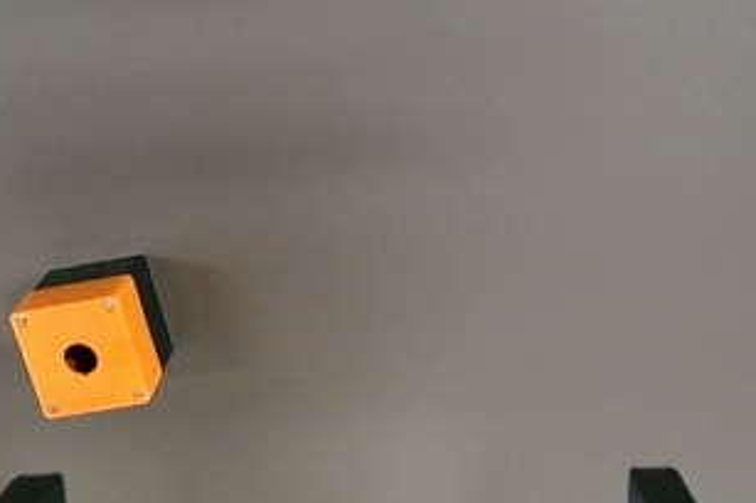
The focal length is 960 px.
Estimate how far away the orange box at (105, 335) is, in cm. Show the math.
True span: about 8.9 cm
Edge pixels: (25, 360), (161, 318)
Apparent span = sqrt((161 - 25)^2 + (360 - 318)^2) = 142 px
Depth = focal length * true span / apparent span = 960 * 8.9 / 142 = 60.2 cm
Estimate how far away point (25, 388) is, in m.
0.684
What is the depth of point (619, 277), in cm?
65.2
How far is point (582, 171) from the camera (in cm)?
62.9
